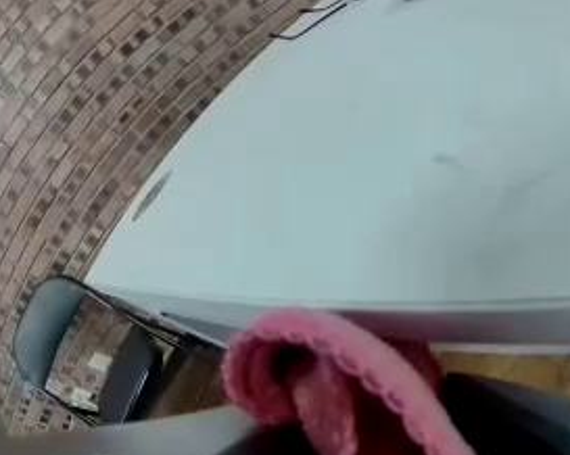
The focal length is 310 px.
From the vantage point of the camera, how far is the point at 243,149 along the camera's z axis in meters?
0.188

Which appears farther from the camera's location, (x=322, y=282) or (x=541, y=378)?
(x=541, y=378)

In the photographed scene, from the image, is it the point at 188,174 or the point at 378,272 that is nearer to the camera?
the point at 378,272

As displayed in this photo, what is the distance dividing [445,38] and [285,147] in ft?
0.300

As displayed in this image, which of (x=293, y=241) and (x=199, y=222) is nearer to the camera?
(x=293, y=241)

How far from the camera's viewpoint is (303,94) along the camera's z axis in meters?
0.176

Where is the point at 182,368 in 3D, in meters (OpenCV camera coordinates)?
(-0.550, 0.694, 1.626)

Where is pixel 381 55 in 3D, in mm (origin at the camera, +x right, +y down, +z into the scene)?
(43, -89, 144)

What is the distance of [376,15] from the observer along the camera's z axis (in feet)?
0.678

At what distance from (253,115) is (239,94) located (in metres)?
0.114

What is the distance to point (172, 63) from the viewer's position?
1242 millimetres

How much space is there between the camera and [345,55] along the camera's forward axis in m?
0.178

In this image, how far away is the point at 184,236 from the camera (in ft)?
0.589

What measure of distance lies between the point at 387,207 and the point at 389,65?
0.272ft

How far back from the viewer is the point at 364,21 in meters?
0.212

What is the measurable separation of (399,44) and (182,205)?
156 millimetres

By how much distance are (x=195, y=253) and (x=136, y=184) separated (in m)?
1.329

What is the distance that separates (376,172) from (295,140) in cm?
5.8

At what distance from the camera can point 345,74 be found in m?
0.156

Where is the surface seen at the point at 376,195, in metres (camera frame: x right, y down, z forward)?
(0.028, -0.010, 0.097)

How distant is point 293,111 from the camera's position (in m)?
0.170

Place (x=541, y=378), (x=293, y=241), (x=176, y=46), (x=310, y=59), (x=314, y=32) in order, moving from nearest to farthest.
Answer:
(x=293, y=241), (x=310, y=59), (x=314, y=32), (x=541, y=378), (x=176, y=46)

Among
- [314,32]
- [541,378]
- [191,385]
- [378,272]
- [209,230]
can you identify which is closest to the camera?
[378,272]
